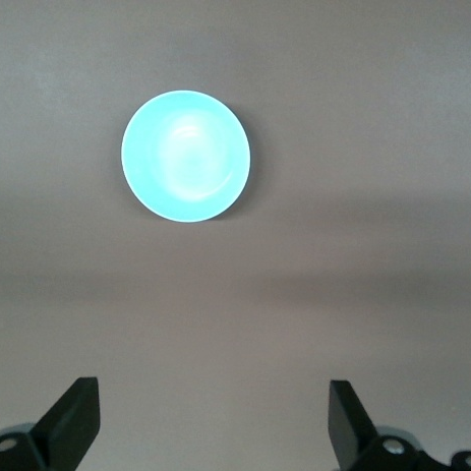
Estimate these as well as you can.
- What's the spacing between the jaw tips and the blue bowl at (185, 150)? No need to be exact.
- 289 millimeters
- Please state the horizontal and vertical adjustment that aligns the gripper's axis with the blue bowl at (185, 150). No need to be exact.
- left: 46 millimeters / up: 129 millimeters
